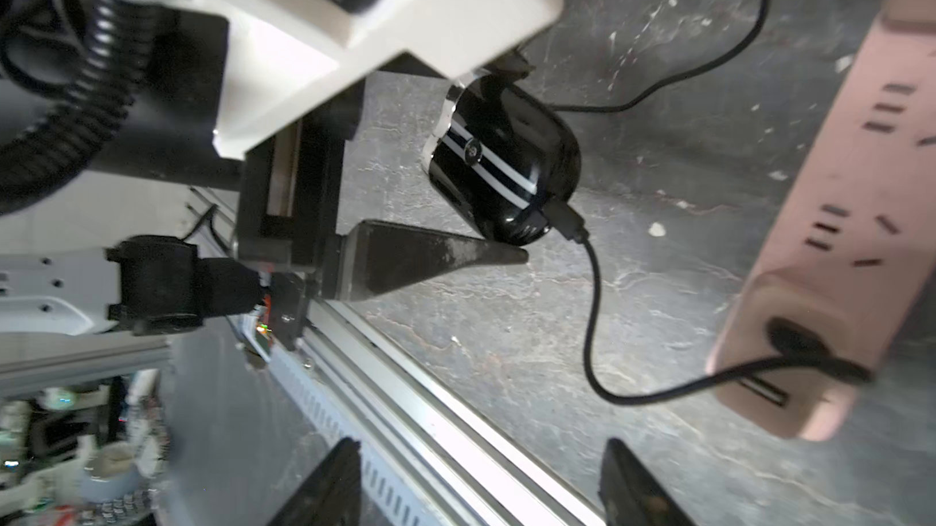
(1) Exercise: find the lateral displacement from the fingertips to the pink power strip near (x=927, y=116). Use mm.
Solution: 150 millimeters right.
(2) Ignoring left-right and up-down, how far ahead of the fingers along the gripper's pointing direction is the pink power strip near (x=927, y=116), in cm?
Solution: 7.3 centimeters.
